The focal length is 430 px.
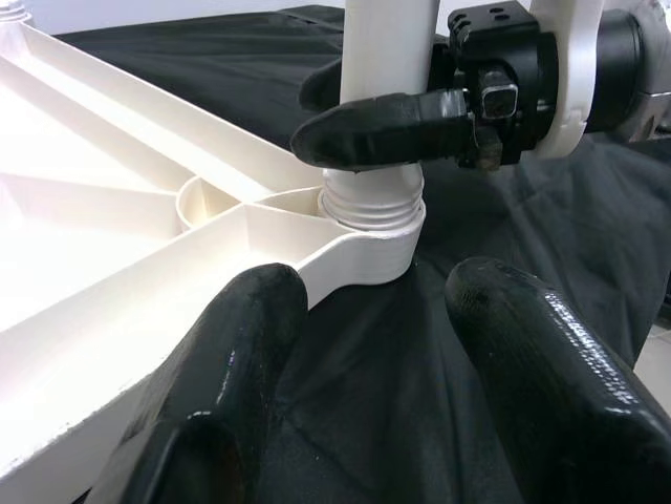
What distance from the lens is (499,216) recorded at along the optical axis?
0.270 m

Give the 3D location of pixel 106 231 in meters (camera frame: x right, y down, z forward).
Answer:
(-0.124, -0.010, 0.226)

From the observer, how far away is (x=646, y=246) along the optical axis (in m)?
0.258

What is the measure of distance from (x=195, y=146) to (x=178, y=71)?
0.183 meters

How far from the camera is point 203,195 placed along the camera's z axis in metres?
0.227

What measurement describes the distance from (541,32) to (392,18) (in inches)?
2.17

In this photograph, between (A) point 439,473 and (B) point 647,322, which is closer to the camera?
(A) point 439,473

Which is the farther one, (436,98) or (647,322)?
(647,322)

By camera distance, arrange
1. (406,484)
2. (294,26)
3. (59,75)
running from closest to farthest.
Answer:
(406,484), (59,75), (294,26)

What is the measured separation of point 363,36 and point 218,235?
0.107 meters

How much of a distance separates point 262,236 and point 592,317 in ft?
0.560

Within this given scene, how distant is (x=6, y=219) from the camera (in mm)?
224

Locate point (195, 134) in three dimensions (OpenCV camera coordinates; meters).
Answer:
(-0.094, -0.075, 0.280)

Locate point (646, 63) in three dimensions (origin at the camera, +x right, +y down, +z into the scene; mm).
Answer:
(112, -68, 154)

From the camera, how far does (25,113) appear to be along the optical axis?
32.2cm

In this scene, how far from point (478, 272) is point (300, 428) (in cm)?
10.3

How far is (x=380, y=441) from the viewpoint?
6.15 inches

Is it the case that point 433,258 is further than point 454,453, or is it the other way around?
point 433,258

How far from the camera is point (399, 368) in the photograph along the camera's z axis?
7.11 inches

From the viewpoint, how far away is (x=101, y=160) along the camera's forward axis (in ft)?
0.912

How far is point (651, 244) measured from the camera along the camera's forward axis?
0.852 feet

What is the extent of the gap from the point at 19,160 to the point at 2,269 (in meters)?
0.103

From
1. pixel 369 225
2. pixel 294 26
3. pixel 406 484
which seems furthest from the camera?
pixel 294 26
